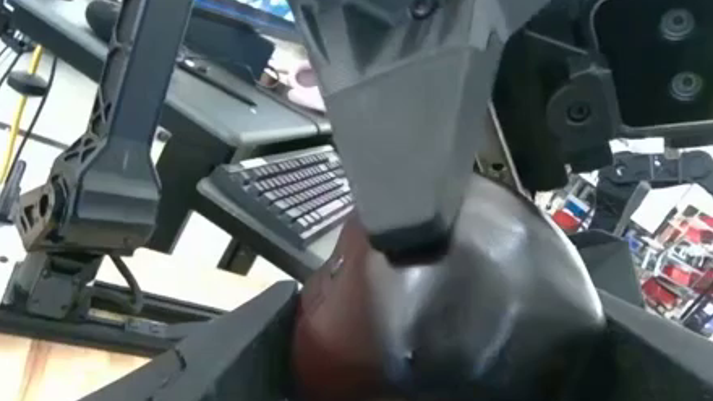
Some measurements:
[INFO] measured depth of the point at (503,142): 5.8 in
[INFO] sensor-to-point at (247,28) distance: 37.8 in
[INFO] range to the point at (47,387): 16.6 in
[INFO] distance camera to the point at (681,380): 2.7 in
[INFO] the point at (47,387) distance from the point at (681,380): 18.6 in
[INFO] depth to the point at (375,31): 4.2 in
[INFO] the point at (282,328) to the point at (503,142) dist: 3.5 in
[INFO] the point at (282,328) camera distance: 3.6 in
